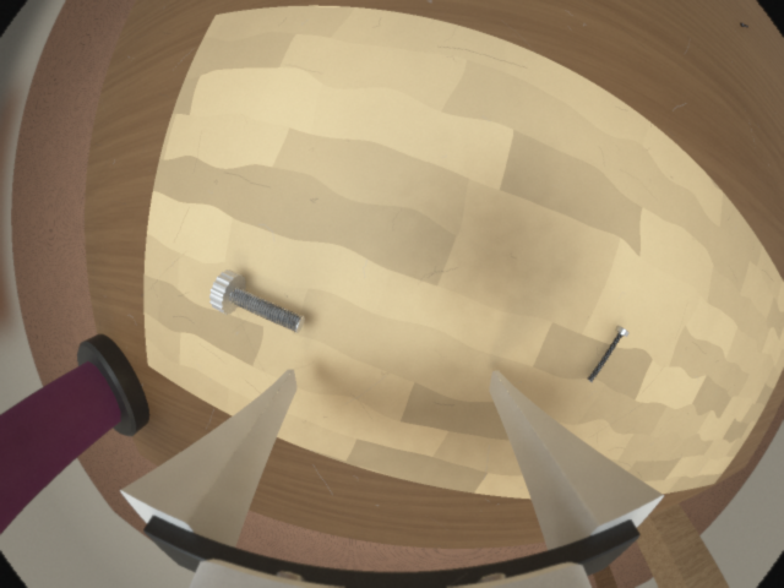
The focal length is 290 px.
How far left or right, up or down, and forward or back must the fingertips move to reach the bolt near (608,350)?
A. left by 10.5 cm / up by 0.9 cm / forward by 0.0 cm
B. right by 10.5 cm / up by 0.9 cm / forward by 0.0 cm
B.
left/right + up/down from the gripper's centerline to the bolt near (233,295)
A. left by 7.0 cm / up by 3.5 cm
B. left by 7.0 cm / down by 3.5 cm
C. right by 7.0 cm / up by 3.5 cm
D. right by 7.0 cm / down by 3.5 cm
A.
How much should the end effector move right or left, up or down, and forward or back to get to pixel (373,493)?
A. left by 1.3 cm / down by 9.6 cm / forward by 1.2 cm
B. left by 1.3 cm / up by 9.6 cm / forward by 1.2 cm
A.
Next target pixel (214,178): what gripper-frame move gets the fingertips there?
A. right by 8.6 cm / up by 8.9 cm / forward by 2.4 cm
B. left by 8.6 cm / up by 8.9 cm / forward by 2.4 cm
C. right by 8.6 cm / down by 8.9 cm / forward by 2.4 cm
D. left by 8.6 cm / down by 8.9 cm / forward by 2.4 cm
B.
